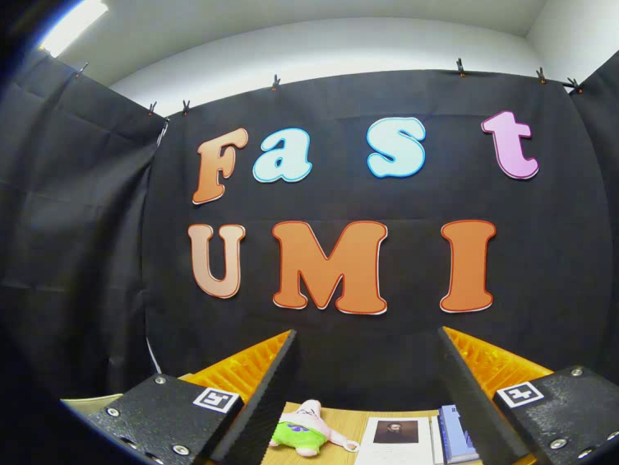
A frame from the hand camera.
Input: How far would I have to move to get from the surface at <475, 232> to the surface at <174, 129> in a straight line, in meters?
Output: 1.431 m
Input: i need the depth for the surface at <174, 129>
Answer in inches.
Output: Close to 46.9 in.
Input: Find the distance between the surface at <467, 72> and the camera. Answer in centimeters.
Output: It's 68.0 cm away.
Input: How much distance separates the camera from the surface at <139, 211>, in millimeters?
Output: That's 1102 mm.
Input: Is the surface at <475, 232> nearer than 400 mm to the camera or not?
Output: No
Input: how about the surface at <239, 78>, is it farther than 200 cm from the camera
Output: No
